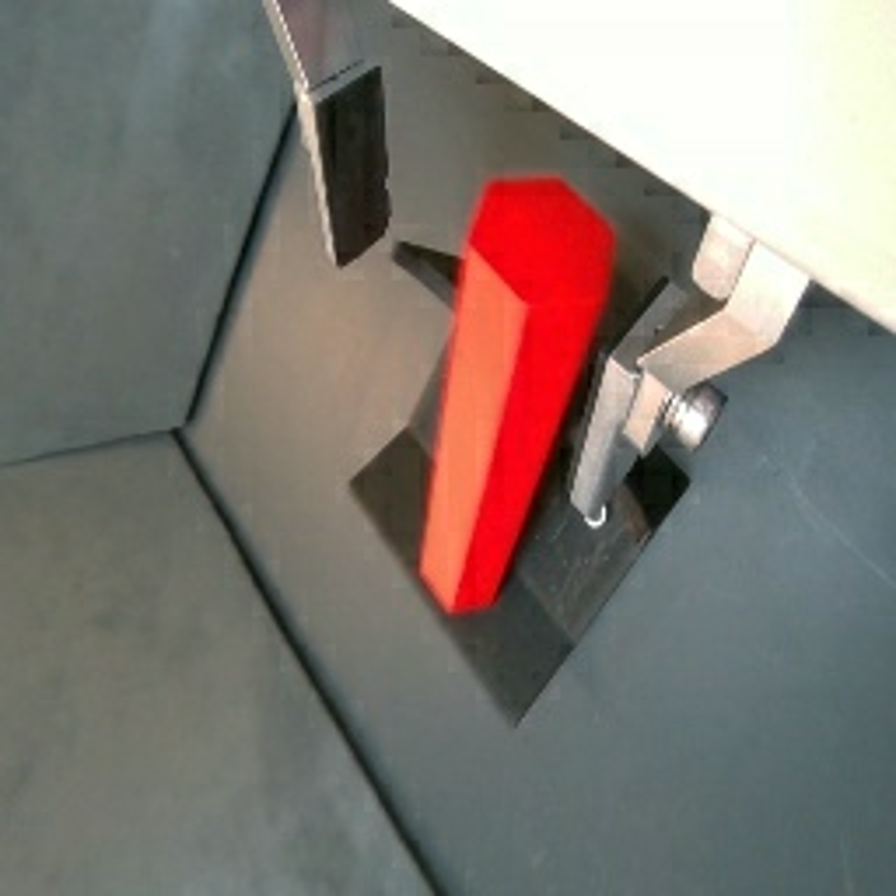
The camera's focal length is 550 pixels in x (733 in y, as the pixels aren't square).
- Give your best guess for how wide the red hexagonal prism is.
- 3.6 centimeters
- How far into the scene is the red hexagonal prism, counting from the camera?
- 13.2 centimeters
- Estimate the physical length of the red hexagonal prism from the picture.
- 14.8 centimeters
